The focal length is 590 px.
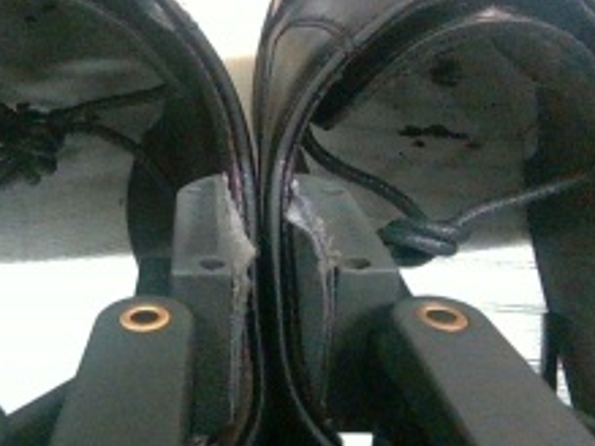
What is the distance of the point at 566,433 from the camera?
0.059 metres

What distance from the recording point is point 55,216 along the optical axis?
0.666 ft

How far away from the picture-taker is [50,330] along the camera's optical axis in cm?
18.1

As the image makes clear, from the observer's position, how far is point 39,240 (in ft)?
0.647

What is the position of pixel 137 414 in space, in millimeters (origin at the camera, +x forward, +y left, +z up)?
(55, 15, -18)

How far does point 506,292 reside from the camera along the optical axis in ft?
0.694

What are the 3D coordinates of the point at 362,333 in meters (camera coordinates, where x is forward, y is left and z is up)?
(0.081, -0.008, -0.015)

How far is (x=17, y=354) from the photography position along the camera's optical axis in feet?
0.570

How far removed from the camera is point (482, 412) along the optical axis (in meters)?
0.060

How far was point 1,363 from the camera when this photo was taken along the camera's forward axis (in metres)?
0.171

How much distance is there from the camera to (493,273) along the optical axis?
8.46 inches

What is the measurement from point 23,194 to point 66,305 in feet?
0.159

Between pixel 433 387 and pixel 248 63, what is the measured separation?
0.247 m

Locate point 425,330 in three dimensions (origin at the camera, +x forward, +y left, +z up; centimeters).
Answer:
(7.2, -1.5, -1.3)
